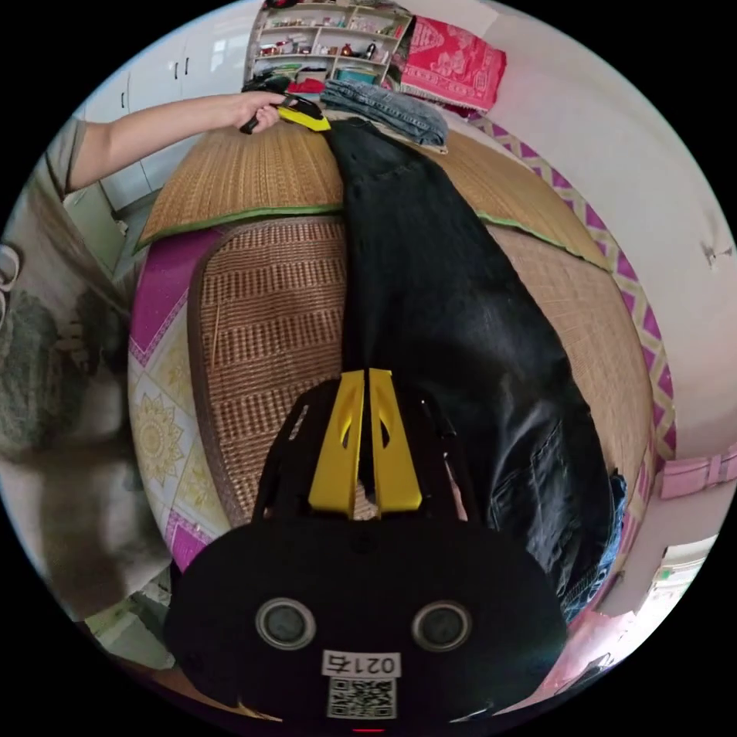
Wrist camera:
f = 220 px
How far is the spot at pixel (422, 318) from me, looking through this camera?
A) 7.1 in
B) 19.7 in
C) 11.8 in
C)
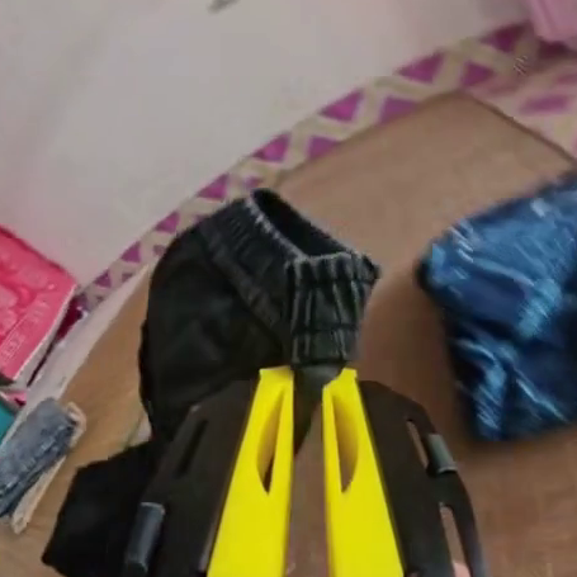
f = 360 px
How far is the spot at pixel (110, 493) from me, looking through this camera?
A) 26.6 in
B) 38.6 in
A)
